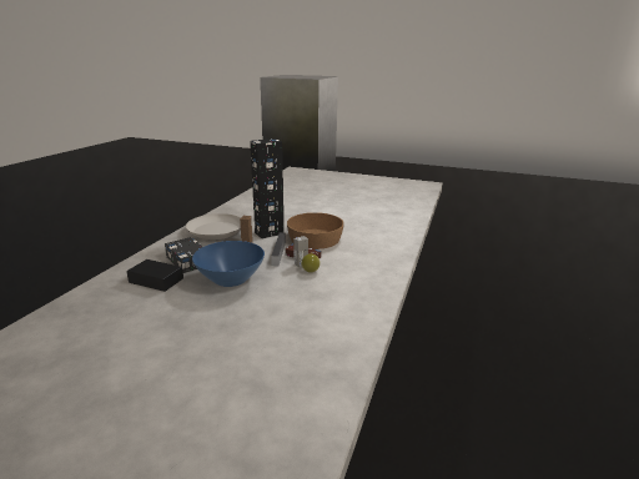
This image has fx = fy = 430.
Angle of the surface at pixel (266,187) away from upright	0°
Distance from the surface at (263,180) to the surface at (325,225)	20.9 cm
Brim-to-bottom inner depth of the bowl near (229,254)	5.3 cm
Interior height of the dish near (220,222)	1.8 cm
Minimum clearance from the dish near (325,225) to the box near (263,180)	1.5 cm
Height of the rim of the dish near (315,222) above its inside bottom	4.2 cm
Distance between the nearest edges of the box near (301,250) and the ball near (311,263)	1.0 cm
